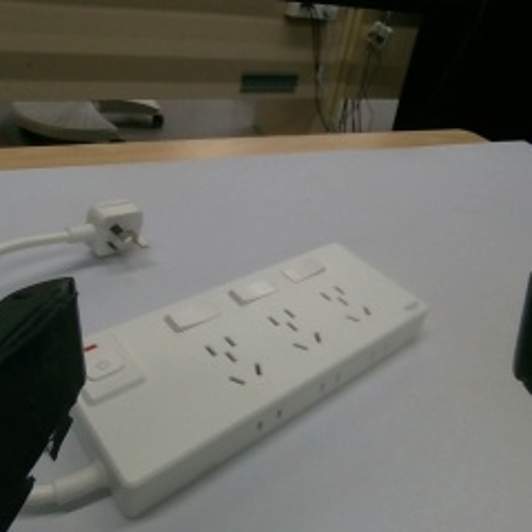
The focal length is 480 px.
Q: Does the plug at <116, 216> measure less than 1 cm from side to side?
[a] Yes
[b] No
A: b
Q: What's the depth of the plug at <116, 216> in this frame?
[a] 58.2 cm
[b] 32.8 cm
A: b
